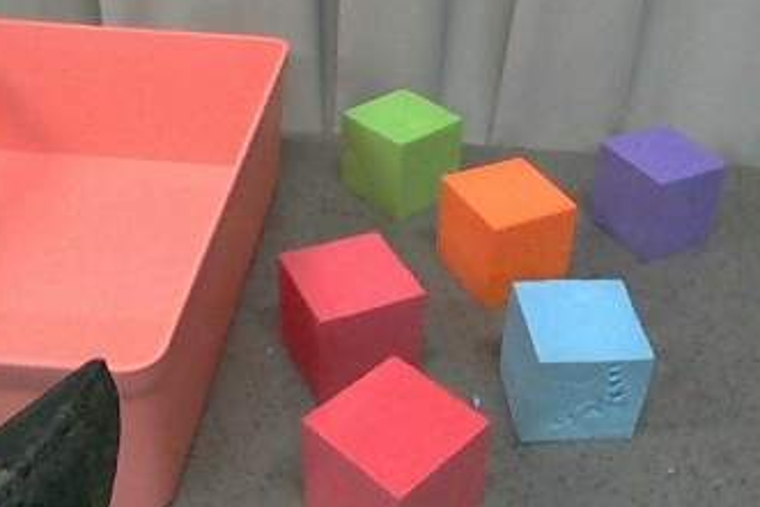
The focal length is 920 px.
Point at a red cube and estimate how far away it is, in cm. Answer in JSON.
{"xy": [398, 446], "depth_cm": 38.0}
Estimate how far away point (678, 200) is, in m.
0.58
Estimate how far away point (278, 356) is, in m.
0.51
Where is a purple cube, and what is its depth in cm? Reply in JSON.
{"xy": [657, 182], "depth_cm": 56.9}
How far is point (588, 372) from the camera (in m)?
0.44
